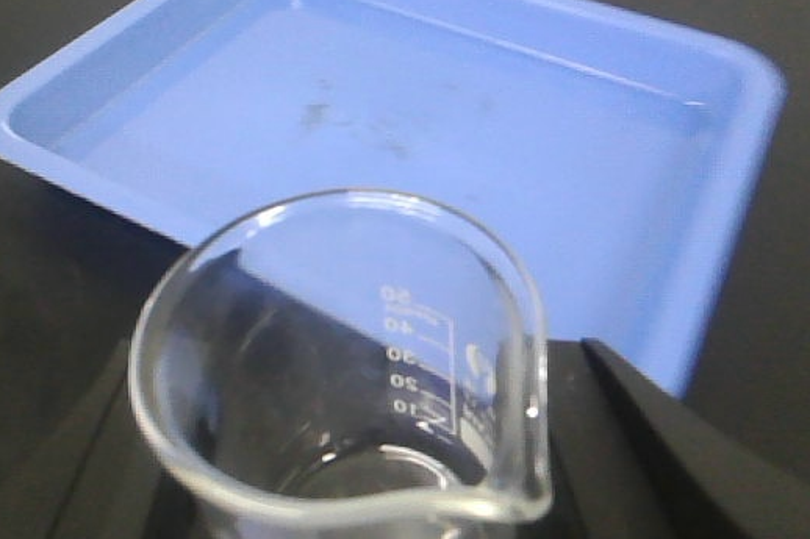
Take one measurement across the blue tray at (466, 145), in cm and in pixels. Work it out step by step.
Real span ≈ 33.1 cm
Endpoints: (90, 31), (736, 227)
Span in pixels = sqrt((736 - 90)^2 + (227 - 31)^2) = 675 px
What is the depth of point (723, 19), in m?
0.50
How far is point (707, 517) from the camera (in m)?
0.07
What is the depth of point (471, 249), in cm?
12.3
